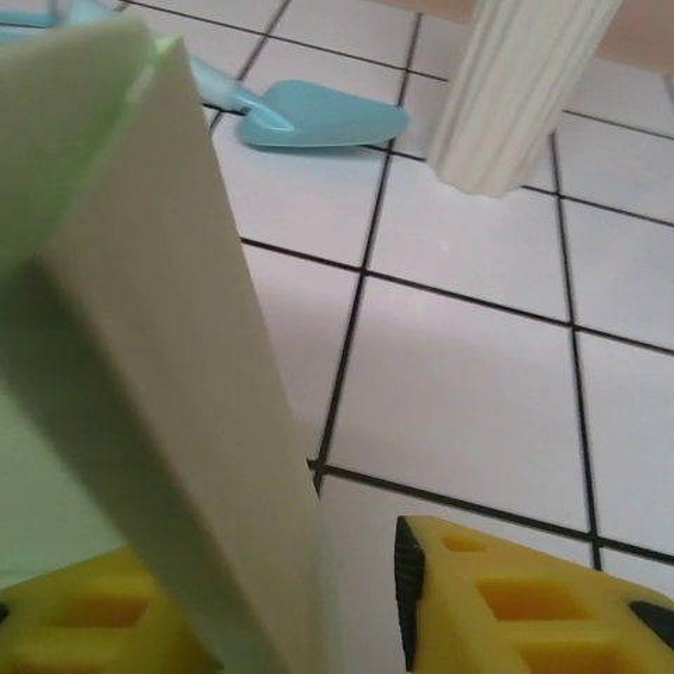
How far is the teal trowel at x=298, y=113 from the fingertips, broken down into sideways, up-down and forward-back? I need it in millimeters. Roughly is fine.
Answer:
Left 6 mm / up 49 mm / forward 272 mm.
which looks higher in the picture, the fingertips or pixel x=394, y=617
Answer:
The fingertips.
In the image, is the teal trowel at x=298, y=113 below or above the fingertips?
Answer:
Above.
